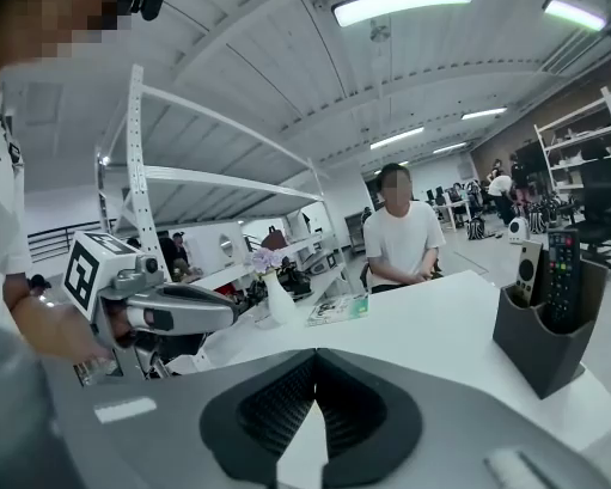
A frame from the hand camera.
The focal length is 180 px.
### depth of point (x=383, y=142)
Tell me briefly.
It's roughly 340 cm from the lens.

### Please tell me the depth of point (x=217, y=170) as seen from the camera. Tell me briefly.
The depth is 146 cm.

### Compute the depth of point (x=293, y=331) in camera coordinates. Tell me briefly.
It's about 57 cm away.

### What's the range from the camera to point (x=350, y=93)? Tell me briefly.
Somewhere near 226 cm.

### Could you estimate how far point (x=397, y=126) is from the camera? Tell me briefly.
352 cm, roughly.

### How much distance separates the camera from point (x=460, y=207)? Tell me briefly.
Looks like 388 cm.

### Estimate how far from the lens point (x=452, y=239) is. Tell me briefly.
The camera is 327 cm from point (x=452, y=239).

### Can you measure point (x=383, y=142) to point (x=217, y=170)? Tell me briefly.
343 cm

